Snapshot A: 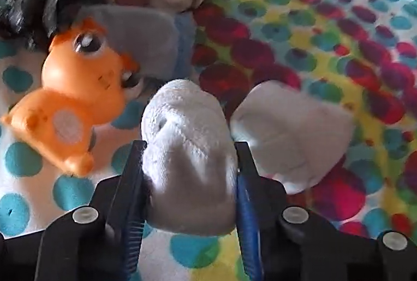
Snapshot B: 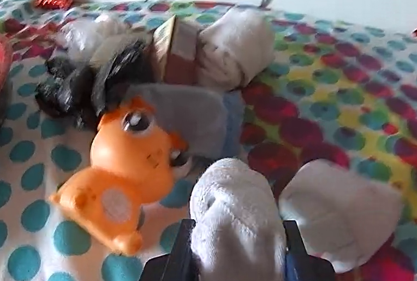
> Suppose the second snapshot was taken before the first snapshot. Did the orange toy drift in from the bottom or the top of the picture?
The bottom
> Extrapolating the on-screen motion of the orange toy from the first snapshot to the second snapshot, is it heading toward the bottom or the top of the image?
The bottom
